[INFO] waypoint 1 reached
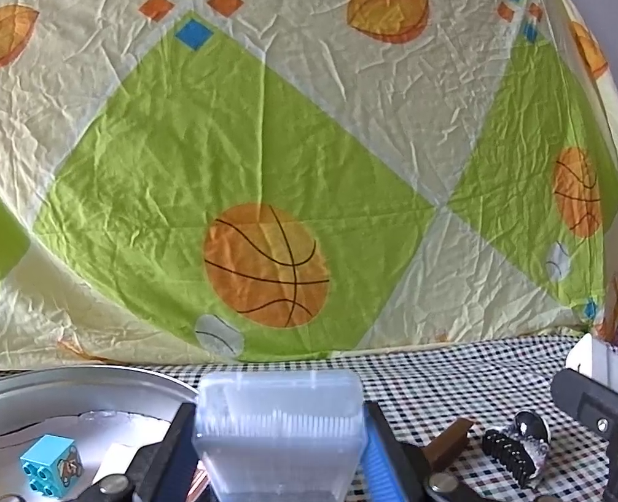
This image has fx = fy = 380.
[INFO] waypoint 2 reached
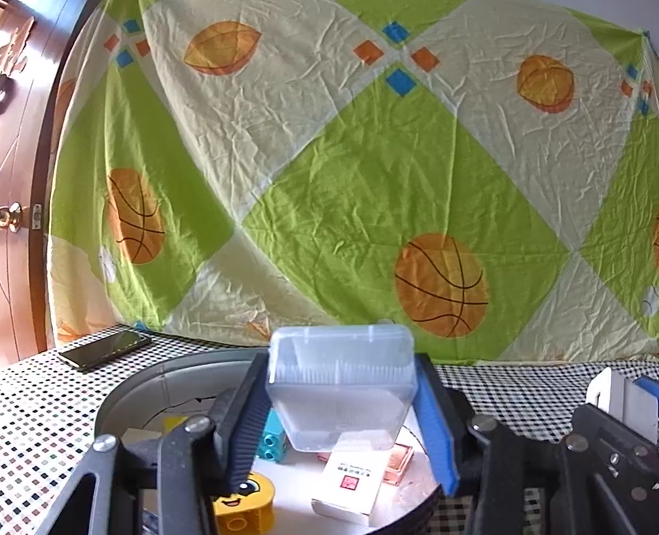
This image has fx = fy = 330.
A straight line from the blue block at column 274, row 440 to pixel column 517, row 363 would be 452 mm long.
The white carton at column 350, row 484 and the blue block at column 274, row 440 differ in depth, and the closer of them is the white carton.
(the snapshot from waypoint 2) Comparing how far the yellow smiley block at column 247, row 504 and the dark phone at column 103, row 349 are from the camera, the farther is the dark phone.
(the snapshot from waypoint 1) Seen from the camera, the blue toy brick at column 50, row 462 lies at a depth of 183 mm.
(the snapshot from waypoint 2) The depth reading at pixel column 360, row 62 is 435 mm.
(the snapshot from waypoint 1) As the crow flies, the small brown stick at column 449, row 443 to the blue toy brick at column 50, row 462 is 302 mm.
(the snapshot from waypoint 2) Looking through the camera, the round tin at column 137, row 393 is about 241 mm away.
